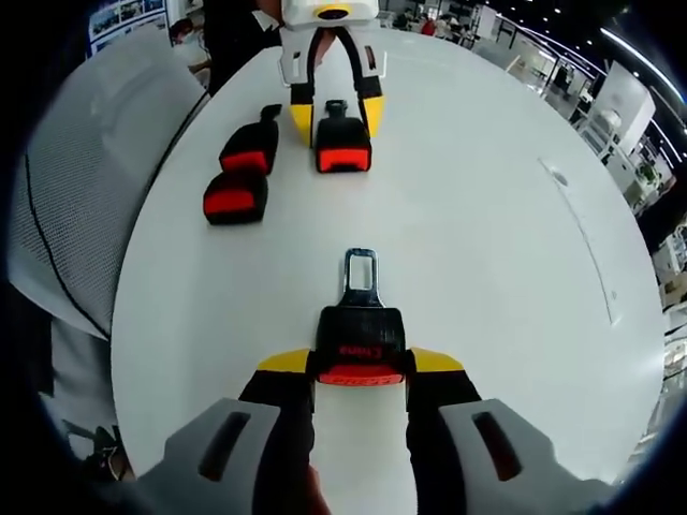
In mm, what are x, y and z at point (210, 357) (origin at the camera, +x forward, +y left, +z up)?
(124, 95, -67)

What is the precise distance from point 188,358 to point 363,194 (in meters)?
0.194

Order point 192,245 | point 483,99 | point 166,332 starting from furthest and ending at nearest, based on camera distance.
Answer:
point 483,99 → point 192,245 → point 166,332

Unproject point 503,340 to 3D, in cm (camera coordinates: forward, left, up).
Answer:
(14.2, -12.1, -6.4)

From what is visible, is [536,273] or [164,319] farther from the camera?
[536,273]

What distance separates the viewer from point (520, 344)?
0.459 ft

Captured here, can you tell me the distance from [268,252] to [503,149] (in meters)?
0.355

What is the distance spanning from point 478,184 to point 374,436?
0.258m

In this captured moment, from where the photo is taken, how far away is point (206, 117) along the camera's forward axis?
0.861ft

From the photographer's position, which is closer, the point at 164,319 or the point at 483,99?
the point at 164,319

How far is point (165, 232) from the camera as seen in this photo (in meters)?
0.165

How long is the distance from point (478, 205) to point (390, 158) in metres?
0.104

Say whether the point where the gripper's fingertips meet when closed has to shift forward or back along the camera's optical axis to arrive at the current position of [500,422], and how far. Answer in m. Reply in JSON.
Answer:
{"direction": "back", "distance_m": 0.082}

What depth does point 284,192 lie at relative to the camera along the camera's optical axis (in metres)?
0.189

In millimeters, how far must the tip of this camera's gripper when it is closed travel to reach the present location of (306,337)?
36

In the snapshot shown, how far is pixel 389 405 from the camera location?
0.396ft

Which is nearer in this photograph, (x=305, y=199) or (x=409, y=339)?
(x=409, y=339)

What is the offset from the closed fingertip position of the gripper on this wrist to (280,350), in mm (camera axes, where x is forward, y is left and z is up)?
(7, 48, 4)

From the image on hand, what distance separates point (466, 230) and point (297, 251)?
146mm

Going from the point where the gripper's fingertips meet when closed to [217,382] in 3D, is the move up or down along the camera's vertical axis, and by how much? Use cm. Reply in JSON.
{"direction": "down", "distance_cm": 2.0}

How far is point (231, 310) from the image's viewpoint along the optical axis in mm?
141

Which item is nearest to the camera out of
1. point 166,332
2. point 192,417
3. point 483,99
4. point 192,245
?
point 192,417

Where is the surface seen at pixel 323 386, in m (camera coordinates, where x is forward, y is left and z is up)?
(0.124, 0.016, -0.078)

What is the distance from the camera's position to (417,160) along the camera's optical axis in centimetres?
22.3

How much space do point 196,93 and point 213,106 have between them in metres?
0.054

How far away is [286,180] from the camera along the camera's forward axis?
0.196 m

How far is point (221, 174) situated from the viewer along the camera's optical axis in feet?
0.521
